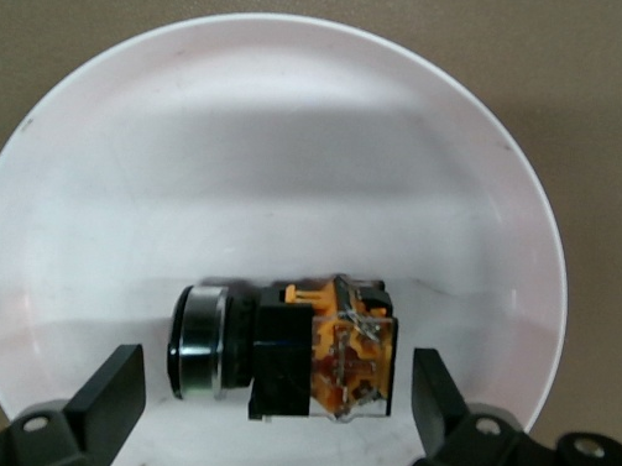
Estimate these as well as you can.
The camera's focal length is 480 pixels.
<question>What planar move lines the claw up with the white plate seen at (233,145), no forward motion? I need it in cm. Answer in a sentence.</question>
<answer>Before approaching the white plate, the arm must first move 1.5 centimeters to the left and 7.4 centimeters up.</answer>
<question>What depth does the camera see the white plate at? I need it in cm. Answer in a sentence.</question>
<answer>The distance from the camera to the white plate is 15.4 centimeters.</answer>
